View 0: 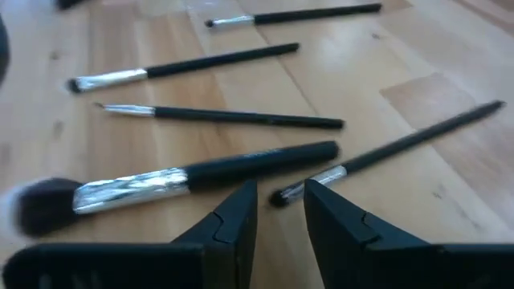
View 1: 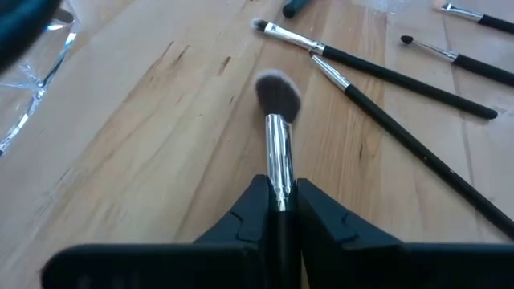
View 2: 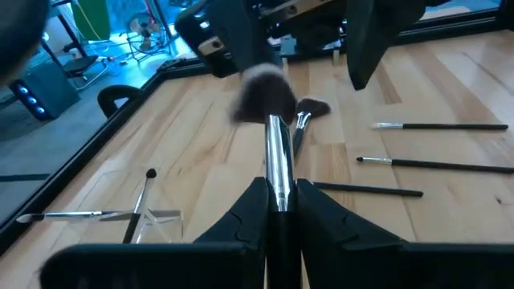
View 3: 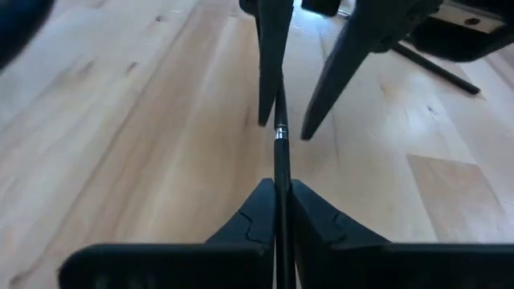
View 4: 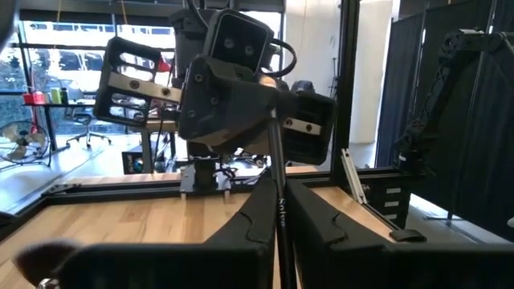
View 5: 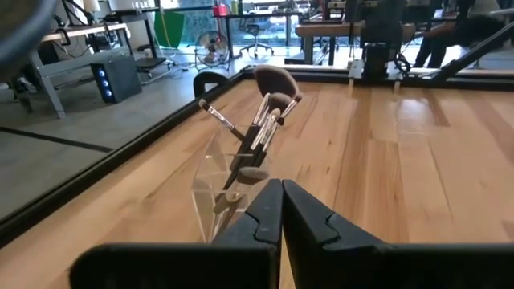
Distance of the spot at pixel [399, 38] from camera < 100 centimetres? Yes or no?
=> yes
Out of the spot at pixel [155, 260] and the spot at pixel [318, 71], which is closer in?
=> the spot at pixel [155, 260]
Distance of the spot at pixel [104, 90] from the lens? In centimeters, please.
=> 324.1 centimetres
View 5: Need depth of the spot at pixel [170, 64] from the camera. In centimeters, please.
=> 441.4 centimetres
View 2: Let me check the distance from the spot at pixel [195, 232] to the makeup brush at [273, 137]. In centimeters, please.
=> 20.1 centimetres
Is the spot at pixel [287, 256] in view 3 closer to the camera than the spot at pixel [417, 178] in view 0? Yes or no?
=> yes
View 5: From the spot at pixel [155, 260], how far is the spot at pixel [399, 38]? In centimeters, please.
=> 71.6 centimetres
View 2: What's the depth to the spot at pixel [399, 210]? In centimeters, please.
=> 24.5 centimetres
